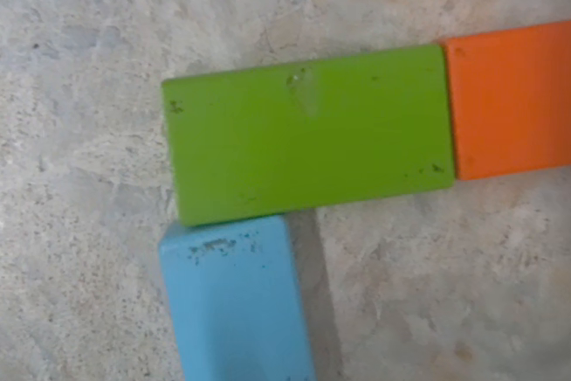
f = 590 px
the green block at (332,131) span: 61mm.
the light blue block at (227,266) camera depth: 130mm.
